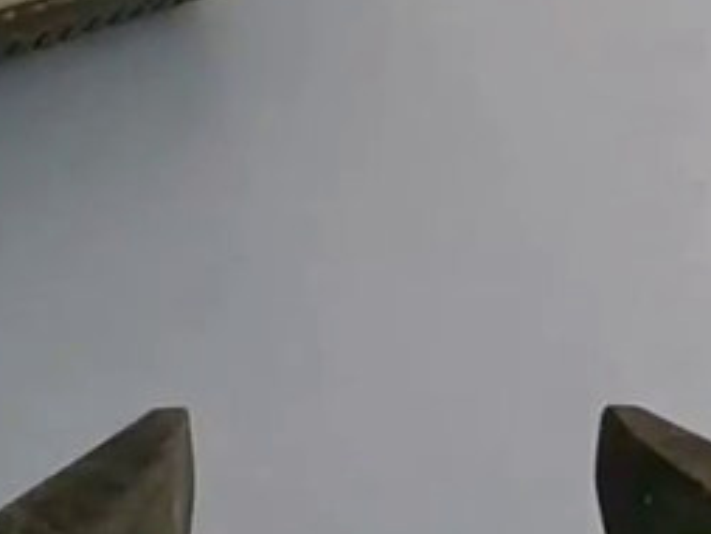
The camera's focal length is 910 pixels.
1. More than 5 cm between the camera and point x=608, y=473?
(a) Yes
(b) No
(a) Yes
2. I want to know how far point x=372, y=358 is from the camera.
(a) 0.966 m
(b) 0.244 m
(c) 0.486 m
(b) 0.244 m
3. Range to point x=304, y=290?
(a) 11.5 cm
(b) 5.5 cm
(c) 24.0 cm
(c) 24.0 cm
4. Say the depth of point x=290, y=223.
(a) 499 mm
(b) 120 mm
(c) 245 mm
(c) 245 mm
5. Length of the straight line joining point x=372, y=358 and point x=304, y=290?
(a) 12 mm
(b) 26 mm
(b) 26 mm
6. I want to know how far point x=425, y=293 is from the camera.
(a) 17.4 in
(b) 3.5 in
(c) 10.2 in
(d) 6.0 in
(c) 10.2 in
